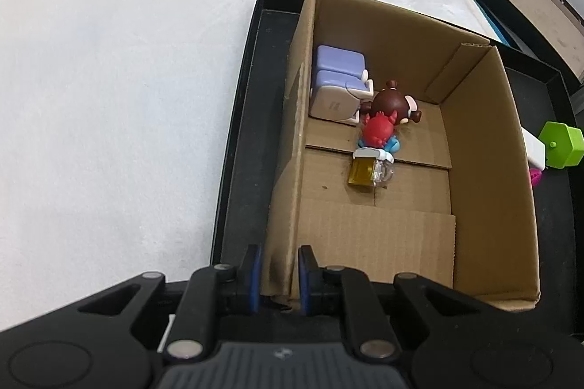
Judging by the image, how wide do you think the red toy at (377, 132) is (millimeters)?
around 23 millimeters
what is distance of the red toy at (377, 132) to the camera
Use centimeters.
around 24.3 centimeters
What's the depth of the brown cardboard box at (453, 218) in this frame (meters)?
around 0.252 meters
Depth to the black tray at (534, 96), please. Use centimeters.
around 34.6 centimeters
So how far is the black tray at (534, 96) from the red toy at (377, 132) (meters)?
around 0.305 meters
